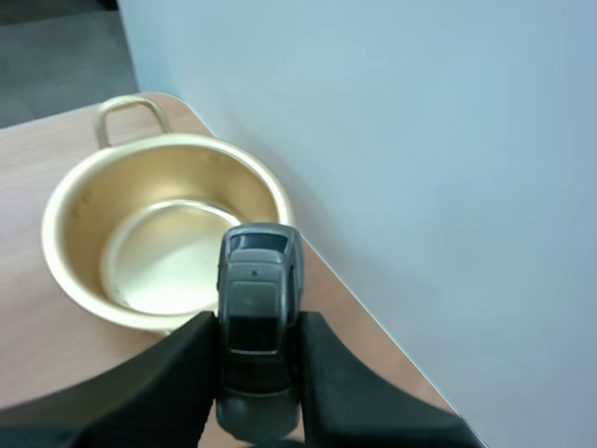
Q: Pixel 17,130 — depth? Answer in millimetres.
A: 360
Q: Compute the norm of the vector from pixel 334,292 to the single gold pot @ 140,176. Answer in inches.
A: 7.5
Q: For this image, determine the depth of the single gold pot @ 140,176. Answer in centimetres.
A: 29.2
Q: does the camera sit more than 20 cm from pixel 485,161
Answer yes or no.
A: no
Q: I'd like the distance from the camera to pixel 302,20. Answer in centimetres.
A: 22.5
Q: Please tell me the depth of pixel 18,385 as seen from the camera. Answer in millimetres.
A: 239
